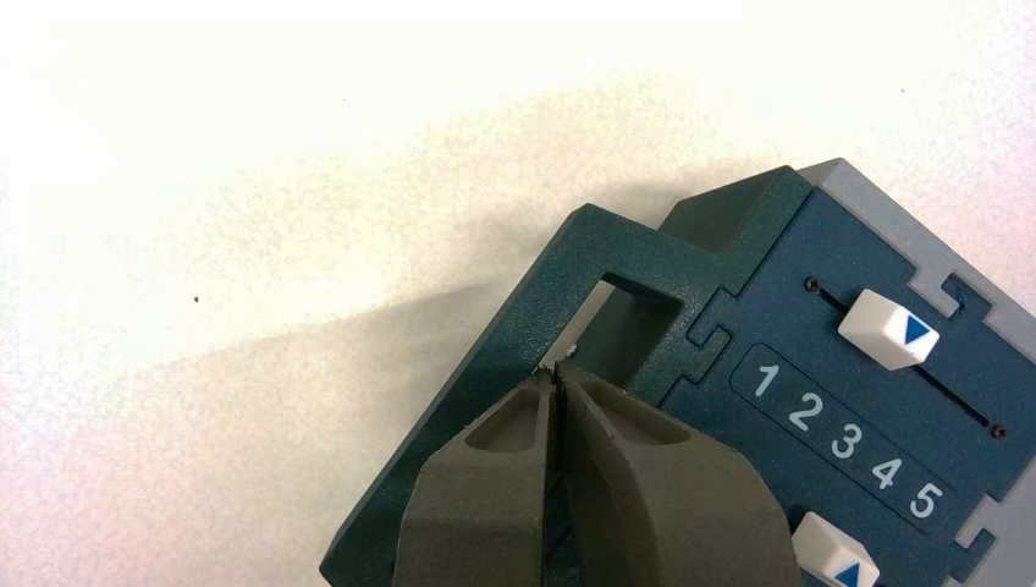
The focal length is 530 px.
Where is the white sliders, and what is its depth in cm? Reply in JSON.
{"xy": [888, 328], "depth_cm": 12.7}
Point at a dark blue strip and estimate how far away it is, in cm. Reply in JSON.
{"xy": [842, 434], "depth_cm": 14.3}
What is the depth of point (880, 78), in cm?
22.8
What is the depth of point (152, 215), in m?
0.203
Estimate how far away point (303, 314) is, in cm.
21.0
